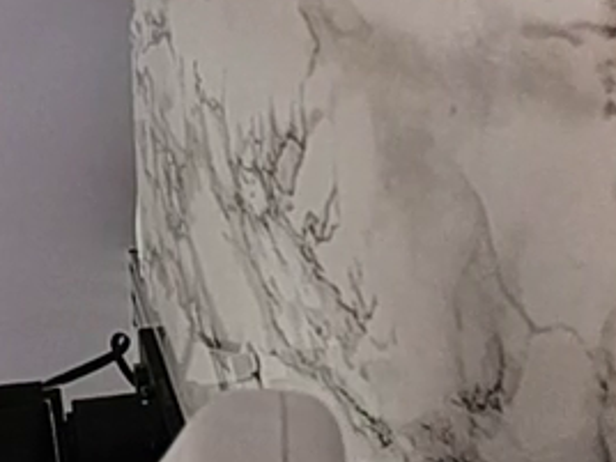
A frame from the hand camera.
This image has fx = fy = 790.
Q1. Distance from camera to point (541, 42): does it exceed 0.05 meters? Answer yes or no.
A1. yes

